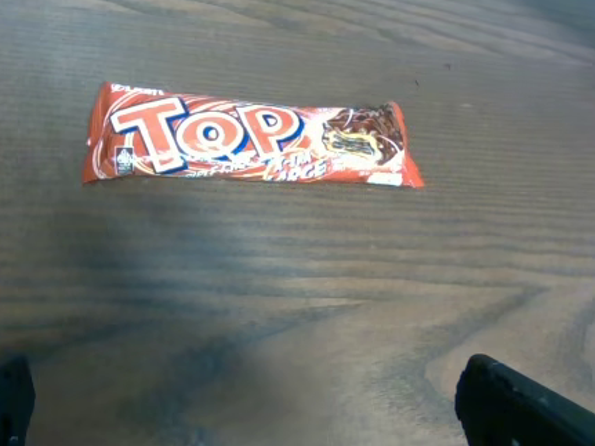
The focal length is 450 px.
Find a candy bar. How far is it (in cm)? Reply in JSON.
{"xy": [246, 145], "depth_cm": 21.8}
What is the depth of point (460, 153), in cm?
27.8
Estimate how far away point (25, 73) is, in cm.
22.2
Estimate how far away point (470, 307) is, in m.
0.229
